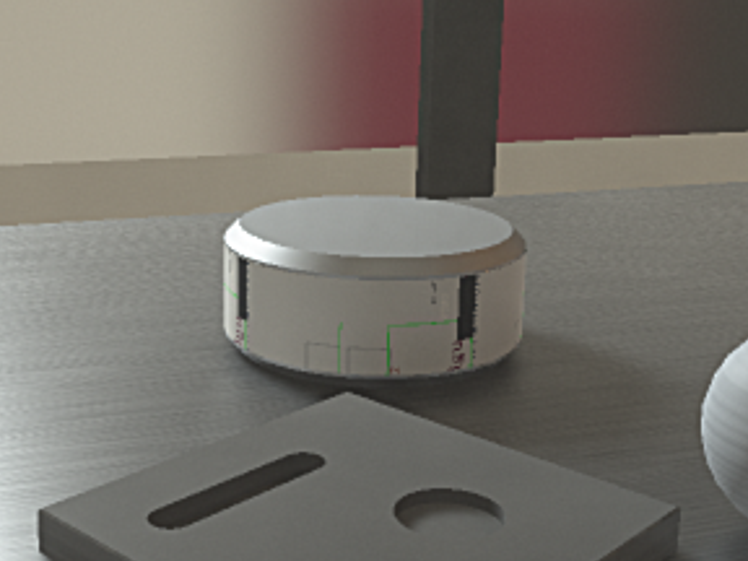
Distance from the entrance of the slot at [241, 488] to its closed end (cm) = 0.5
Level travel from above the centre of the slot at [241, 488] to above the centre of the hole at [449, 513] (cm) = 4.0
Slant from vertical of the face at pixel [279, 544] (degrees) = 90
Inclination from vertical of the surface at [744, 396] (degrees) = 27
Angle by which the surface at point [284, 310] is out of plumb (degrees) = 0
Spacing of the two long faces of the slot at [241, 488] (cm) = 0.9
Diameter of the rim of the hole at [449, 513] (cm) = 2.1
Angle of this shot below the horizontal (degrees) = 16
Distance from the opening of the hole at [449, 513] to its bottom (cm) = 0.3
